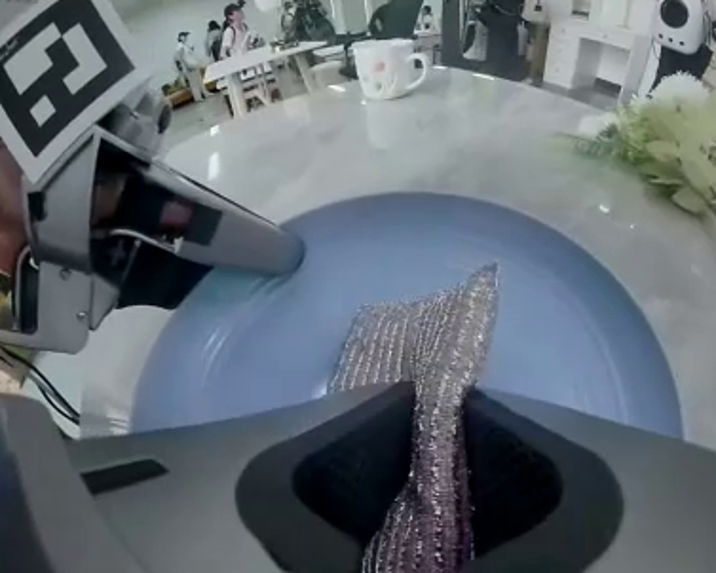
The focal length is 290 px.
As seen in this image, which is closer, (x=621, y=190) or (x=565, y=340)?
(x=565, y=340)

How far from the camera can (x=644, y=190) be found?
17.8 cm

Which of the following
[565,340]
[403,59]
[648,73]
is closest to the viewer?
[565,340]

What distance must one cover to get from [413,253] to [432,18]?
4.316 metres

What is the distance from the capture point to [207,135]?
499mm

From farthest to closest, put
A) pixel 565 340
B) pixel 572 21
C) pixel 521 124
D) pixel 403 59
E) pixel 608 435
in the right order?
pixel 572 21 → pixel 403 59 → pixel 521 124 → pixel 565 340 → pixel 608 435

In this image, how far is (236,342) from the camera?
179 mm

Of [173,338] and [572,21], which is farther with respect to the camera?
[572,21]

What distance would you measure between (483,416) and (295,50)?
165.3 cm

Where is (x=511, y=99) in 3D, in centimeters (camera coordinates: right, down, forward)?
(23.5, -30.1, 35.6)

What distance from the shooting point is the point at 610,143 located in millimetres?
204

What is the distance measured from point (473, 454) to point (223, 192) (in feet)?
1.154

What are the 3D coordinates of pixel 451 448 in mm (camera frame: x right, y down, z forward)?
(29, 57, 92)

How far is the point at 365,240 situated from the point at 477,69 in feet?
11.513

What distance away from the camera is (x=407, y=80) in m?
0.405

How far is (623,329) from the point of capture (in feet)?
0.328

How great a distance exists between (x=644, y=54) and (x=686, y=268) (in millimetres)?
3513

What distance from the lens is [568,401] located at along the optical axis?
11.1 centimetres

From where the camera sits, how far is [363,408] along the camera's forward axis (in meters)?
0.088

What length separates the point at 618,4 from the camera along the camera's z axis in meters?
1.269

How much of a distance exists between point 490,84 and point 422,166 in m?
0.338

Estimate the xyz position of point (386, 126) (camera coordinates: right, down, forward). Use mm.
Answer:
(31, -216, 354)
